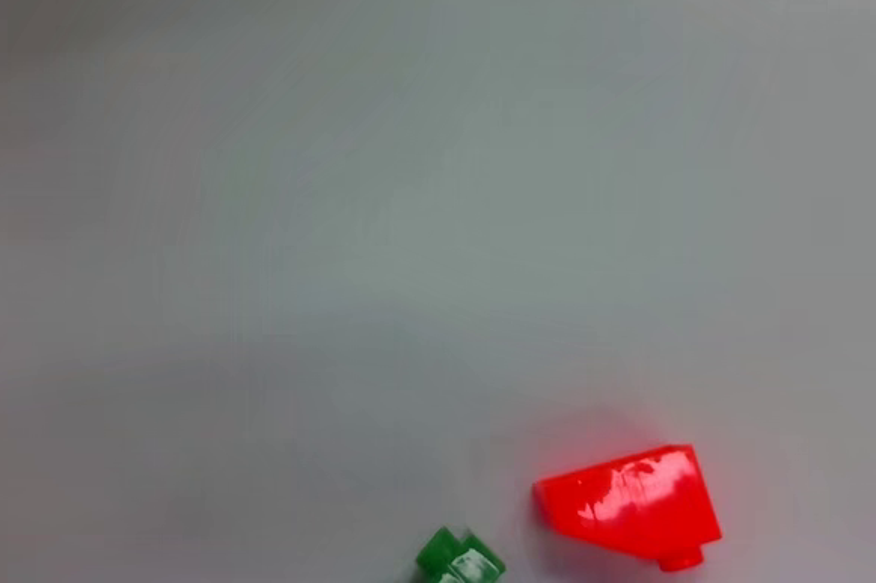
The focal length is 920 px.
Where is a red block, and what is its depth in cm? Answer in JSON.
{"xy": [626, 503], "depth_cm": 18.3}
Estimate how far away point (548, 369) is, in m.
0.20
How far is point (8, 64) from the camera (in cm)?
22.4
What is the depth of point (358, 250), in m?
0.21
